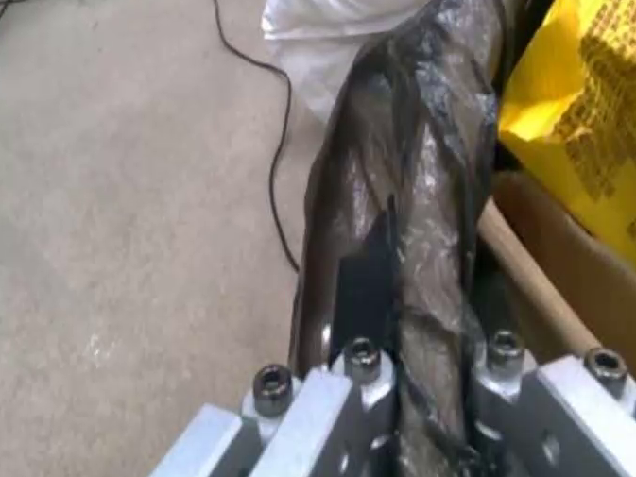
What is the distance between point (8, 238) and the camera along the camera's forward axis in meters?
0.889

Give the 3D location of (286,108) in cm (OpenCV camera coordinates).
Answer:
(-6.3, -20.5, 98.2)

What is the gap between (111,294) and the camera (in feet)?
2.514

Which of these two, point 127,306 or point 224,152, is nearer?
point 127,306

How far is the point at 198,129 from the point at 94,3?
740 mm

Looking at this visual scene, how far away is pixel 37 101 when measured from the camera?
3.821ft

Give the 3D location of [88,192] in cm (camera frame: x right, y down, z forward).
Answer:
(-43.3, -6.7, 92.8)

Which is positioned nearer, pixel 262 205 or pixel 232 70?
pixel 262 205

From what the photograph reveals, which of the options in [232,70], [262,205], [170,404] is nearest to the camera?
[170,404]

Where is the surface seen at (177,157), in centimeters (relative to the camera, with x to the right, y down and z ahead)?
(-27.4, -12.1, 94.6)

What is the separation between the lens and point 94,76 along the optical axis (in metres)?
1.191

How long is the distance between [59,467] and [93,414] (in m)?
0.058

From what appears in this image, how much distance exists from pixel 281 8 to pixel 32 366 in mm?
538

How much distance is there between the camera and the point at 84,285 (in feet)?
2.584

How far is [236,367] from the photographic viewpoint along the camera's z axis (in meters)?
0.650

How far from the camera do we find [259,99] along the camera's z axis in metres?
1.016

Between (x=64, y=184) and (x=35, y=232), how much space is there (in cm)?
10.0

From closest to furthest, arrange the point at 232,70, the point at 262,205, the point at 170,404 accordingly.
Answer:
the point at 170,404 < the point at 262,205 < the point at 232,70

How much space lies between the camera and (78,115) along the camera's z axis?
109.6cm

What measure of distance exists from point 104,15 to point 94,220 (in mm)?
726

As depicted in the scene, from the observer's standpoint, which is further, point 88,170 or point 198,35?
point 198,35

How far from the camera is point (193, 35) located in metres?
1.236

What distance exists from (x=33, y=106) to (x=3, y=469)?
73.8 centimetres
